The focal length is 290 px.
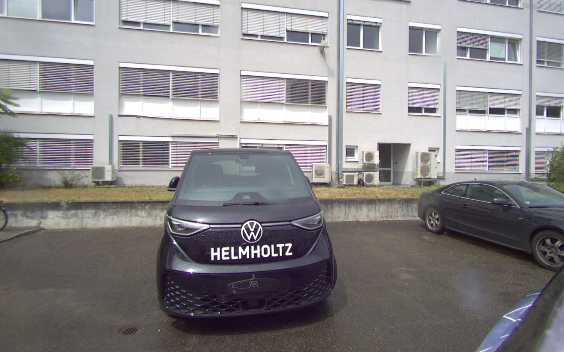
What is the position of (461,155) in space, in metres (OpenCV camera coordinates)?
(9.87, -0.89, 15.73)

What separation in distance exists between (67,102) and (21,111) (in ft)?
5.89

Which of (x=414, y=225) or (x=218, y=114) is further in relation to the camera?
(x=218, y=114)

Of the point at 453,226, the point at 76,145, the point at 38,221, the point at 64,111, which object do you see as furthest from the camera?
the point at 76,145

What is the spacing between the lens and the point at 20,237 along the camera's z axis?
649cm

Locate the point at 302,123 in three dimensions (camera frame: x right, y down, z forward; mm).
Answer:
(1175, -2260, 14045)

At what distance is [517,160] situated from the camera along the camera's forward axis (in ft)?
54.4

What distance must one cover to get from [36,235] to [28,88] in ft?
28.2

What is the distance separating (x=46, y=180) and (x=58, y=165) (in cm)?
74

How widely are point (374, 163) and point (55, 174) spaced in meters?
14.3

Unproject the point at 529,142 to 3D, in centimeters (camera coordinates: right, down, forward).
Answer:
(1414, -164, 1641)

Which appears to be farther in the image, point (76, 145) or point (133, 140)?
point (76, 145)

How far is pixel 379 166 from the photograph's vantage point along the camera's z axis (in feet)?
54.4

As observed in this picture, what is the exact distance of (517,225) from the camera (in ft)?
17.2

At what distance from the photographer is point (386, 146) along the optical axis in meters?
17.6

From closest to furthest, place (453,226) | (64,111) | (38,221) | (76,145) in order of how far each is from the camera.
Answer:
(453,226)
(38,221)
(64,111)
(76,145)

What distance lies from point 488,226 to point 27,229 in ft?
33.4

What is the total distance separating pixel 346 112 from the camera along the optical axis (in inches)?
569

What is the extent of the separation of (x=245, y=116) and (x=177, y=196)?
35.6ft

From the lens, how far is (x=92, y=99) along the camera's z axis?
12.6 metres

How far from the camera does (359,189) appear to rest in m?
12.0

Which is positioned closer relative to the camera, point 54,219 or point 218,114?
point 54,219

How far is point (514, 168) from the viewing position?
1647cm
